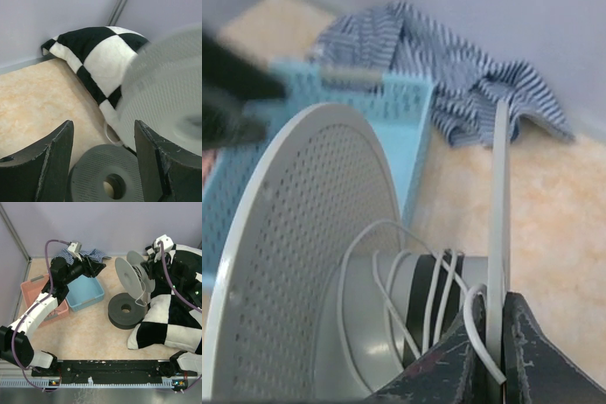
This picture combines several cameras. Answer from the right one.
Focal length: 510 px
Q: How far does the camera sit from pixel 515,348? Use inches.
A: 3.8 in.
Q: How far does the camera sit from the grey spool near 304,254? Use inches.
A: 6.5 in.
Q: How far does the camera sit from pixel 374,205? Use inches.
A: 8.7 in.
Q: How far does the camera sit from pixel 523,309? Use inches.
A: 4.8 in.
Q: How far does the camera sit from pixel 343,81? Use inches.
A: 26.1 in.
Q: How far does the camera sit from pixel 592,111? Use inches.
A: 26.5 in.
